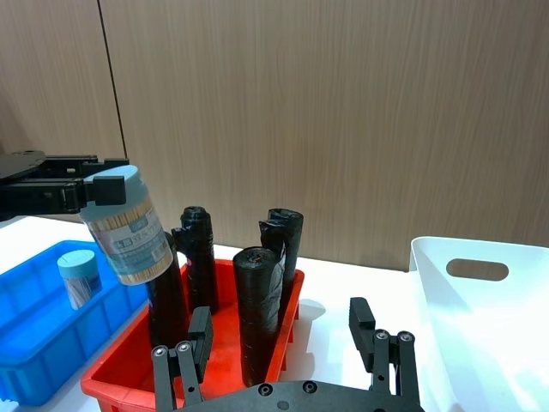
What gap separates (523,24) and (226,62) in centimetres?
42.5

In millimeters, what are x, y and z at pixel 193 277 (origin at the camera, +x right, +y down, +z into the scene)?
(-111, 99, 471)

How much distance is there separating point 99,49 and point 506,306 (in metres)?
0.806

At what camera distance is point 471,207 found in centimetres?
53.2

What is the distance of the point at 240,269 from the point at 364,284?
321 millimetres

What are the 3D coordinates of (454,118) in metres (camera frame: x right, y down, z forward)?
(0.267, -0.130, 0.495)

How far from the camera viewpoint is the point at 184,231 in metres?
0.445

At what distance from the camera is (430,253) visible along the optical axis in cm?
47.4

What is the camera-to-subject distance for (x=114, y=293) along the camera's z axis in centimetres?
45.4

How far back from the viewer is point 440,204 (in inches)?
21.46

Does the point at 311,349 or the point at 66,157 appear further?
the point at 311,349

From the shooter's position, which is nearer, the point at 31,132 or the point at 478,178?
the point at 478,178

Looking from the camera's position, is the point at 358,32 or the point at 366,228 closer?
the point at 358,32

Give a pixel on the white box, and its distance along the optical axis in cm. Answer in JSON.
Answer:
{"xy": [480, 318], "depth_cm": 47.7}

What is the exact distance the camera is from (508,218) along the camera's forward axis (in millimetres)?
521

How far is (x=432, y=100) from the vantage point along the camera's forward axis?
1.628 ft

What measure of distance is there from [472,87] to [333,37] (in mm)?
213

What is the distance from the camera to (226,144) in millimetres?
626
